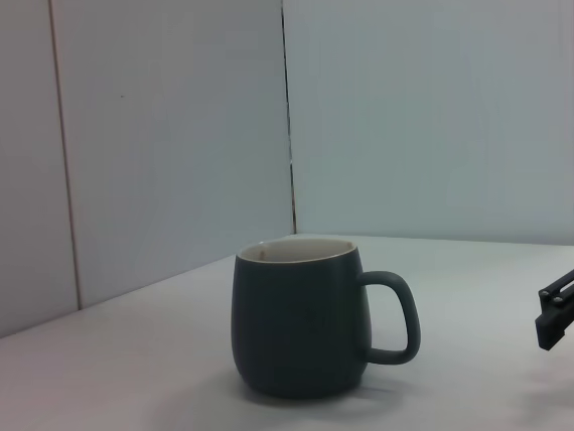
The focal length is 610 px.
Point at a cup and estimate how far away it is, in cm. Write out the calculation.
Position in the image: (300, 325)
Edges: (326, 239), (326, 395)
Span in pixels = 395 - 239 = 156 px
True span ≈ 10.1 cm
Depth = focal length · true span / span in pixels = 610 · 10.1 / 156 = 39.5 cm
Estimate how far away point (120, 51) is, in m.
0.625
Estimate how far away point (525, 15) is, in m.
0.751
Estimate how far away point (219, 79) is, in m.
0.764
